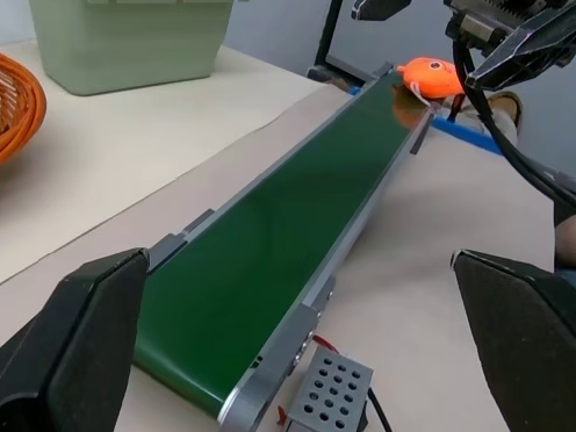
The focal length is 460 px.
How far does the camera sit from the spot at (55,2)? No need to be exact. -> 0.49 m
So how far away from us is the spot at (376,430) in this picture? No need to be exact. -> 0.28 m
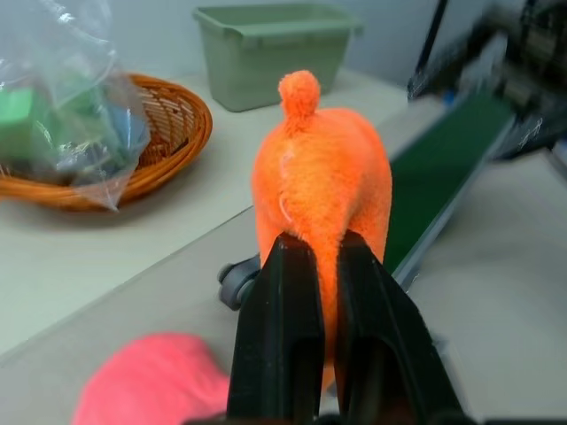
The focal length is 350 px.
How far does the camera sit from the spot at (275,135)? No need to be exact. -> 0.09 m
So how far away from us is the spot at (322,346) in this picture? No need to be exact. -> 0.06 m
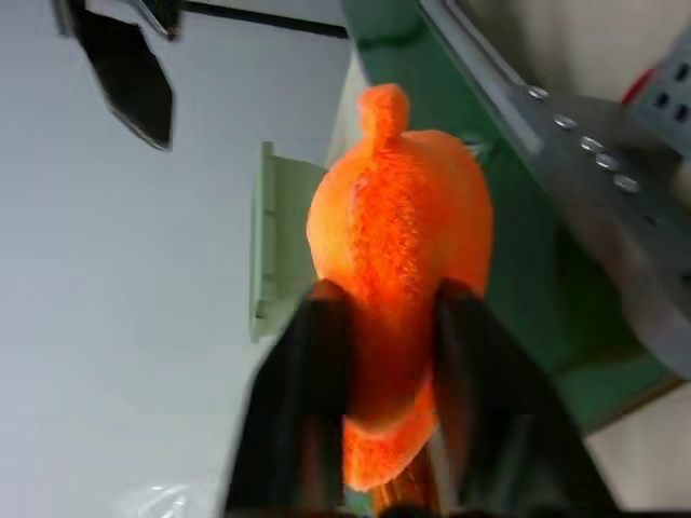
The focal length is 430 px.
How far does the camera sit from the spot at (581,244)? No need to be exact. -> 0.13 m
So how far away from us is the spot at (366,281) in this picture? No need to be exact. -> 0.08 m
